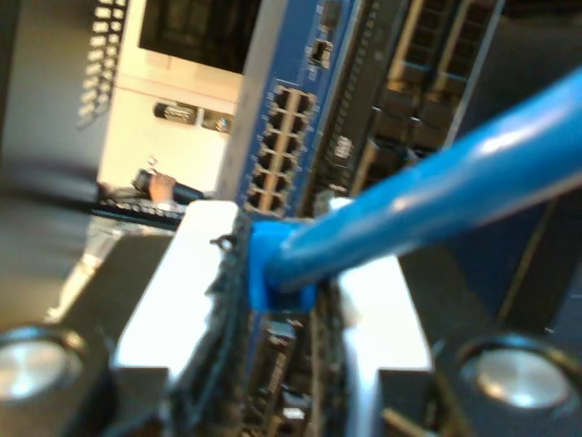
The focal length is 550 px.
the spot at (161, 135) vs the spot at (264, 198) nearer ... the spot at (264, 198)
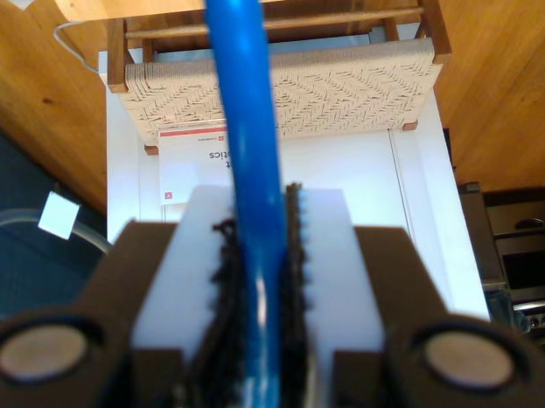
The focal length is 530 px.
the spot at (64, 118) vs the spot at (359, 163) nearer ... the spot at (359, 163)
